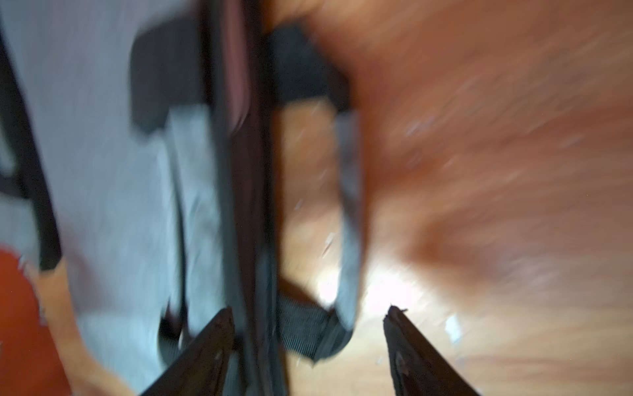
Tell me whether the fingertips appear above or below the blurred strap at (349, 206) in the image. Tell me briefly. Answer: The fingertips appear below the blurred strap at (349, 206) in the image.
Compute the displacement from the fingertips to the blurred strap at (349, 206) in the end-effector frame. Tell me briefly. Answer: 2.0cm right, 2.8cm up and 4.6cm forward, gripper frame.
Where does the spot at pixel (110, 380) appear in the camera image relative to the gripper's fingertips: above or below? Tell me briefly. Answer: In the camera image, the spot at pixel (110, 380) is below the gripper's fingertips.
